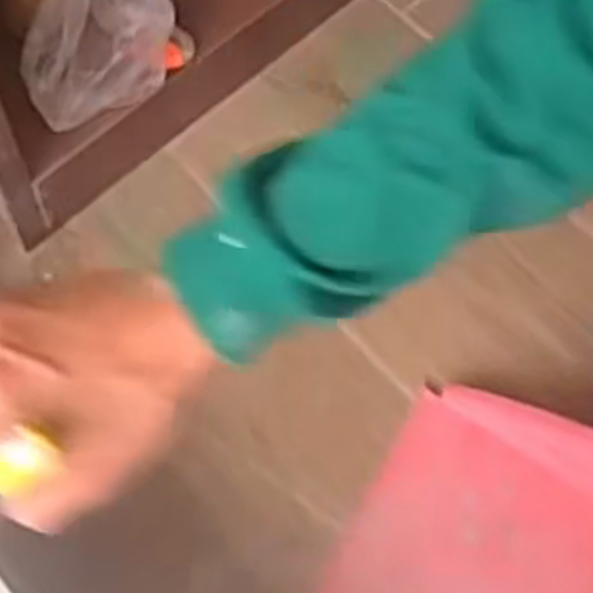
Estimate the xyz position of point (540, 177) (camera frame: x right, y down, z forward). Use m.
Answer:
(0.083, -0.041, 0.410)

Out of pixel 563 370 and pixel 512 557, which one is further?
pixel 563 370

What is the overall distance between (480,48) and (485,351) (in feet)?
1.400

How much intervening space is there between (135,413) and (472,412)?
0.346 m

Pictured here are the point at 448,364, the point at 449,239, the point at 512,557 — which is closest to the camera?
the point at 449,239

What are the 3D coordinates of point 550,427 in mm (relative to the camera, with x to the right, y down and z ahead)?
(145, 74, 706)

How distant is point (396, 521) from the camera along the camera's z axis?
0.720m

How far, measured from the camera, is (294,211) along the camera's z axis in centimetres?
42.0

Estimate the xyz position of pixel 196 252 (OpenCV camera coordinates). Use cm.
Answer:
(-3.7, -1.6, 43.5)

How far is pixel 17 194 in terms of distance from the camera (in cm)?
72.7

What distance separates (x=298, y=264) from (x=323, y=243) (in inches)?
0.45

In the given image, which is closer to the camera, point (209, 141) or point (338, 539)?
point (338, 539)

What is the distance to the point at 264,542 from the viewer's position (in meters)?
0.716

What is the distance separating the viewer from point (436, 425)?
0.768 m

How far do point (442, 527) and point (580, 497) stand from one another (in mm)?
79

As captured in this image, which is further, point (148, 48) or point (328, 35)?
point (328, 35)

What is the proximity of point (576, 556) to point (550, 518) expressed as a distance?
2.4cm

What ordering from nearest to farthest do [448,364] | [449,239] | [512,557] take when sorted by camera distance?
1. [449,239]
2. [512,557]
3. [448,364]

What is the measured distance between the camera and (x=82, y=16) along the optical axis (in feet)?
2.323

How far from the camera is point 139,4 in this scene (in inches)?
28.41

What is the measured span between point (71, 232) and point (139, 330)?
38.5 centimetres

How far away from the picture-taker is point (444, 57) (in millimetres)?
412

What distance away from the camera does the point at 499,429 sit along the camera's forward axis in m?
0.732
